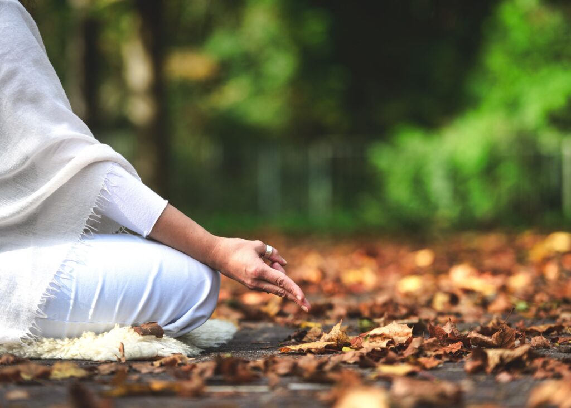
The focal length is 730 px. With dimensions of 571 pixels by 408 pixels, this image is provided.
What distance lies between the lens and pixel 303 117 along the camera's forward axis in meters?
19.3

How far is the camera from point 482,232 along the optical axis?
10.9m

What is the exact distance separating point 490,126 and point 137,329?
1210 centimetres

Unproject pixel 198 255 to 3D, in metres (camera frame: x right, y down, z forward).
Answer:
(-0.29, 0.17, 2.48)

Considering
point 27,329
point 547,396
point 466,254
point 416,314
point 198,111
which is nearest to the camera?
point 547,396

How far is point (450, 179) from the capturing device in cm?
1207

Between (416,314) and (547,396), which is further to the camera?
(416,314)

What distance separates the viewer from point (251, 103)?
62.2ft

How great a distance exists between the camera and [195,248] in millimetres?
2463

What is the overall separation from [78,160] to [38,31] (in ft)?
1.83

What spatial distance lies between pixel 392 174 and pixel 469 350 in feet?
34.7

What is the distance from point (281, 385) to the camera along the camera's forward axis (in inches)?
76.8

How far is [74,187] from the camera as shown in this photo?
2.41 metres

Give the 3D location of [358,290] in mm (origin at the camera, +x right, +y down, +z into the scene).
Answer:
(497, 587, 4949)

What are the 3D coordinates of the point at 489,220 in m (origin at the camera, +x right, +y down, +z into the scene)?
(3.32, 0.27, 11.86)

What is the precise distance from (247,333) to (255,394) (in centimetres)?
135

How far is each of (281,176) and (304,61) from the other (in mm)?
4737

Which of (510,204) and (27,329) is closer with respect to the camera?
(27,329)

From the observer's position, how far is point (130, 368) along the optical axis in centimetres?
219

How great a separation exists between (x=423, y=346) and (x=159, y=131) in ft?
32.7

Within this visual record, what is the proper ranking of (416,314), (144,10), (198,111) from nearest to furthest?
(416,314) → (144,10) → (198,111)

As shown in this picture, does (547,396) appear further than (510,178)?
No

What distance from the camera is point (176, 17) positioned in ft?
66.4
